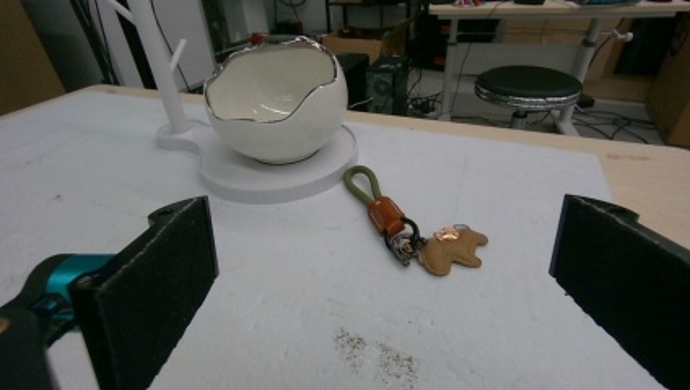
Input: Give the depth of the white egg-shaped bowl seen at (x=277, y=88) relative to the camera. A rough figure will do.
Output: 39 cm
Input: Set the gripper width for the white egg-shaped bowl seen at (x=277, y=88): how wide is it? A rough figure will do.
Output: 12 cm
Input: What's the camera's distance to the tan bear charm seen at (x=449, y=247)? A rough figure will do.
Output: 26 cm
